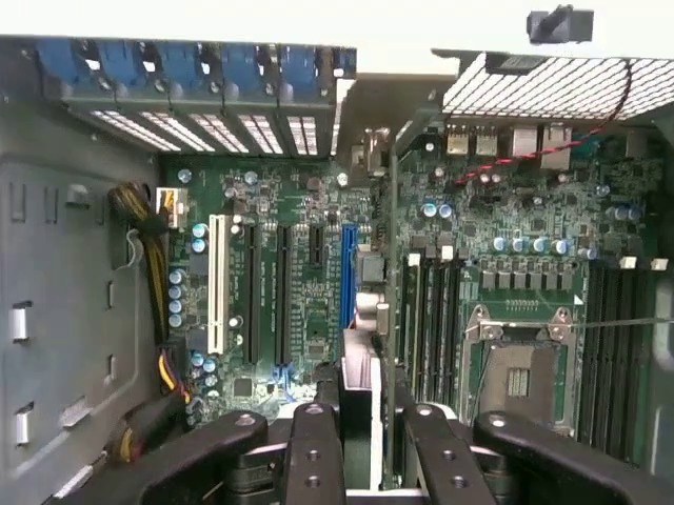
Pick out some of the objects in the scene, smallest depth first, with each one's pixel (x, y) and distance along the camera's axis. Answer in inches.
- black cable bundle: [129, 202]; 7.7 in
- red wire: [470, 175]; 9.5 in
- green motherboard: [496, 276]; 10.6 in

